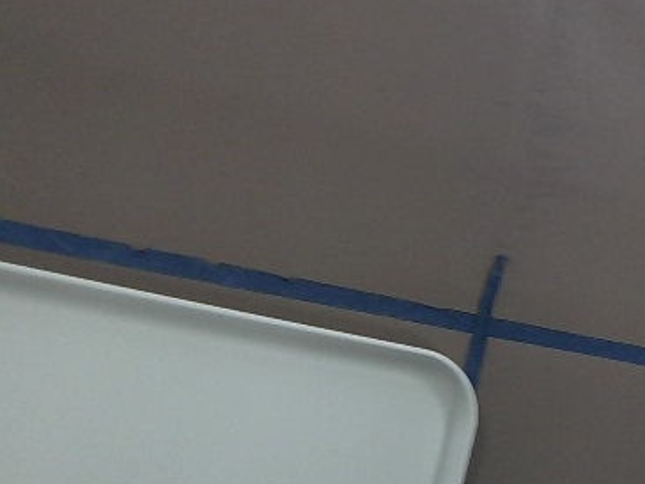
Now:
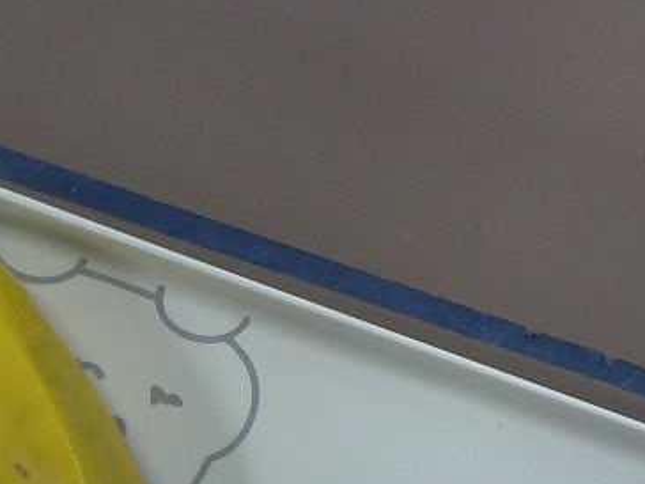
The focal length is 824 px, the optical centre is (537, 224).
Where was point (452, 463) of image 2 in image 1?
[72, 355]
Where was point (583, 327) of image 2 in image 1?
[186, 234]
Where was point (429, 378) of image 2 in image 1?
[43, 288]
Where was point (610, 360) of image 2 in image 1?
[213, 260]
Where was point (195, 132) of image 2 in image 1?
out of view
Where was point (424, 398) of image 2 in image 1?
[40, 304]
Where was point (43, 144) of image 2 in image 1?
out of view
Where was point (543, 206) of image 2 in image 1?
[140, 136]
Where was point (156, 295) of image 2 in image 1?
out of view
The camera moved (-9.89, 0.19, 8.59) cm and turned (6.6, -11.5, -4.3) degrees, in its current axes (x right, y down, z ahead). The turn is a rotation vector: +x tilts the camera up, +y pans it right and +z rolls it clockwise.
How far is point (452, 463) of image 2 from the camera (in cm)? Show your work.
In image 1: (72, 355)
Lens distortion: small
Corrected for the turn = (72, 355) rotated by (-6.6, 11.5, 4.3) degrees = (252, 411)
Shift in x = 252 − 452 = -200 px
Pixels from centre = 252 − 537 = -285 px
Depth = (focal length × move right − pixels from centre × move ahead) ÷ shift = (824 × (-9.89) − (-285) × 8.59) ÷ (-200) = (-8149.36 − (-2448.15)) ÷ (-200) = -5701.21 ÷ (-200) = 28.5 cm
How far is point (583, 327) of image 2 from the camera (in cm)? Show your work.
In image 1: (186, 234)
Lens distortion: small
Corrected for the turn = (186, 234) rotated by (-6.6, 11.5, 4.3) degrees = (364, 307)
Shift in x = 364 − 583 = -219 px
Pixels from centre = 364 − 537 = -173 px
Depth = (focal length × move right − pixels from centre × move ahead) ÷ shift = (824 × (-9.89) − (-173) × 8.59) ÷ (-219) = (-8149.36 − (-1486.07)) ÷ (-219) = -6663.29 ÷ (-219) = 30.4 cm
